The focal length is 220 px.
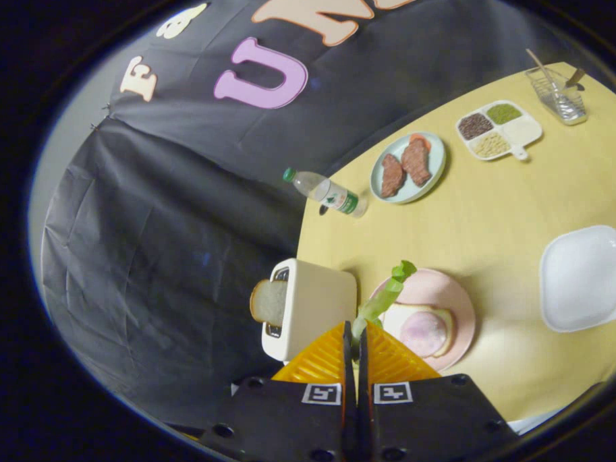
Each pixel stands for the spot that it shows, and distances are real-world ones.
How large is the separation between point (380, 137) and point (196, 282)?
90.4 centimetres

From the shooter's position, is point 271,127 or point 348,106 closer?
point 348,106

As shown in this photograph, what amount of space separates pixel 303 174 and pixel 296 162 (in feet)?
1.337

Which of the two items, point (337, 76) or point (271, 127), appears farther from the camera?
point (271, 127)

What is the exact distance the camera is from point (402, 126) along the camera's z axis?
1.941 feet

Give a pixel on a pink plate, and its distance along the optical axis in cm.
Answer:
[454, 302], 25.3 cm

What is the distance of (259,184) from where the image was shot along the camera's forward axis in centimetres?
97.3

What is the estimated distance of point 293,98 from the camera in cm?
57.5

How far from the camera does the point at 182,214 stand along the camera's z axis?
0.813 metres

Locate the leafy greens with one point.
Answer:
(386, 297)

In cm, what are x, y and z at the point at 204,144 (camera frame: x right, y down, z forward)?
(-45.1, -39.9, 78.1)

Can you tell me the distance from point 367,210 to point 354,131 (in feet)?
1.129

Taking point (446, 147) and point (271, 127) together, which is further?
point (271, 127)

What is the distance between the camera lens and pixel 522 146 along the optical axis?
8.21 inches

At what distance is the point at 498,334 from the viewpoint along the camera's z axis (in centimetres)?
17.9

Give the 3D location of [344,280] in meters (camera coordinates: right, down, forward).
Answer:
(0.071, 0.116, 0.434)

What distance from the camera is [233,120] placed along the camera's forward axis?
672mm

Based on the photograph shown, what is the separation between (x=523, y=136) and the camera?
0.206 m

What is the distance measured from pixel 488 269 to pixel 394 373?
27.5 centimetres

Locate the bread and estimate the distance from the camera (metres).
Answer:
(424,330), 0.265 metres

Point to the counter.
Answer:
(501, 208)

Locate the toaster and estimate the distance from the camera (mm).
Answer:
(309,309), 363 mm
